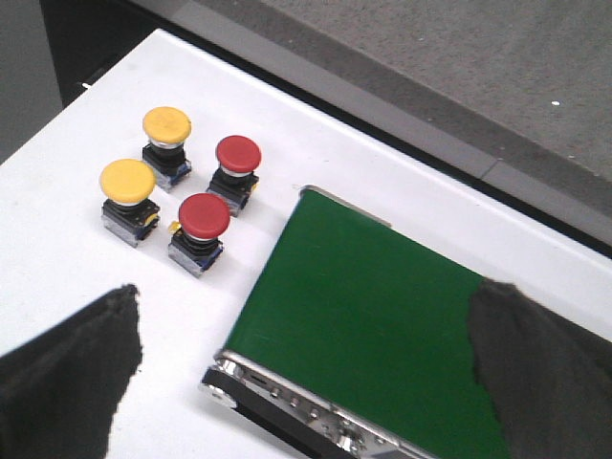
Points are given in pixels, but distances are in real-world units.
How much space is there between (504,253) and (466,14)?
11.27 inches

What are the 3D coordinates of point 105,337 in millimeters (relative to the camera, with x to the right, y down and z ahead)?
(-36, 23, 85)

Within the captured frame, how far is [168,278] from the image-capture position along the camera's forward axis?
389mm

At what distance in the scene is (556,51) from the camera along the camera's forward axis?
575 mm

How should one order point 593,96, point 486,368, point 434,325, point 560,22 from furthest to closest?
point 560,22 > point 593,96 > point 434,325 > point 486,368

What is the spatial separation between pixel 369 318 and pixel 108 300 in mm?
275

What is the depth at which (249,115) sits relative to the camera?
20.05 inches

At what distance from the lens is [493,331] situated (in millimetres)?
94

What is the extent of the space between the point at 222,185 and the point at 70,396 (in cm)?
33.9

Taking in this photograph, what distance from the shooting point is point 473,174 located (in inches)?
21.16

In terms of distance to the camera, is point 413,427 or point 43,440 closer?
point 43,440

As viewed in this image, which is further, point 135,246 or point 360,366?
point 135,246

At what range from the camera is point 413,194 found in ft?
1.676

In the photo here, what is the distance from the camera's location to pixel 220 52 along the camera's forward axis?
1.801 ft

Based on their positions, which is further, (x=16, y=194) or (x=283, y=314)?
(x=16, y=194)

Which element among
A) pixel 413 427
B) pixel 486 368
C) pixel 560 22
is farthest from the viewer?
pixel 560 22

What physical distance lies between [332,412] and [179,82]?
370 mm

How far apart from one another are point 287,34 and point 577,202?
0.354m

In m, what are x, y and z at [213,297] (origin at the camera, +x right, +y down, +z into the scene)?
(-0.078, 0.075, 0.391)

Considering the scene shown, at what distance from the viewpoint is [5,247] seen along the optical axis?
36.9 centimetres

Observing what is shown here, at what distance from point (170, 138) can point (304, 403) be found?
0.223 m

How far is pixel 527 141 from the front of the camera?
46.5 centimetres

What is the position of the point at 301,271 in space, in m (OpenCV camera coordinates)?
(-0.004, 0.047, 0.350)
